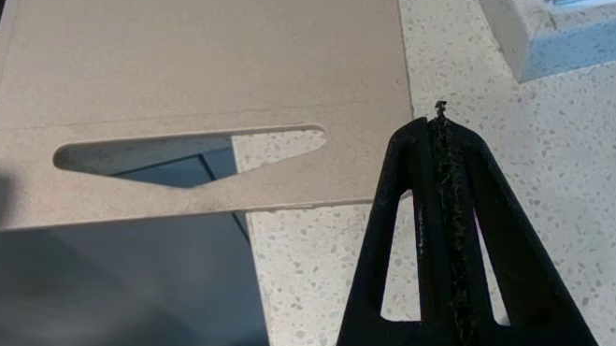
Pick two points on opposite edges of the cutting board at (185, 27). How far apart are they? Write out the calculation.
True size ~ 24.7 cm
Endpoints: (0, 27), (401, 27)
Size in pixels = 401 - 0 = 401 px
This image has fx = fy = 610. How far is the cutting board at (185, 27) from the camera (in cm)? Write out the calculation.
Distance = focal length * true size / size in pixels = 610 * 24.7 / 401 = 37.6 cm
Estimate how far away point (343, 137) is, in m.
0.333
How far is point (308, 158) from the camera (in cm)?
32.8
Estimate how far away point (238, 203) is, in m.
0.318
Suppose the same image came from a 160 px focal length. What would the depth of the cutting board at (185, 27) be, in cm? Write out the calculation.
Distance = focal length * true size / size in pixels = 160 * 24.7 / 401 = 9.9 cm
